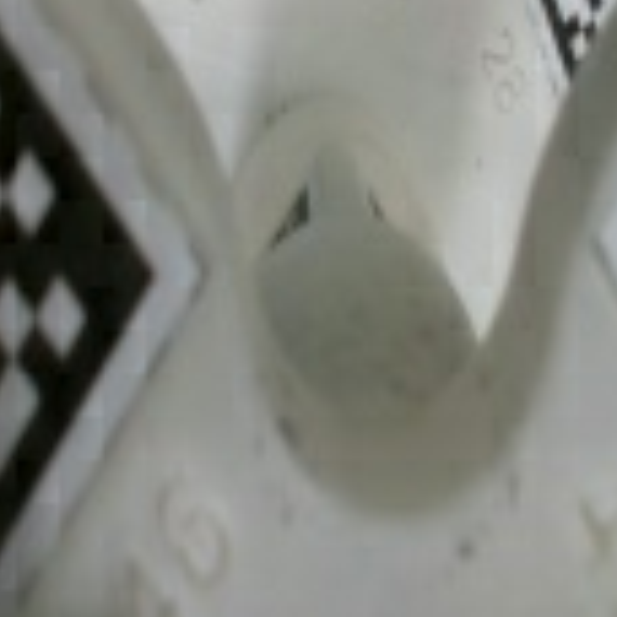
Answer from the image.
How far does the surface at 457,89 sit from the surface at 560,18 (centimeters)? Approx. 1.8 centimeters
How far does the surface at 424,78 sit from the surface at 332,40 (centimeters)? Approx. 1.6 centimeters
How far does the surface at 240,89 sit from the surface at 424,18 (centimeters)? Approx. 3.1 centimeters
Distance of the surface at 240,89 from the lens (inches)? Approx. 5.5 inches
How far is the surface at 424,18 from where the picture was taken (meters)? Approx. 0.139 meters
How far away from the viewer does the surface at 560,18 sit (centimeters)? Approx. 13.9 centimeters
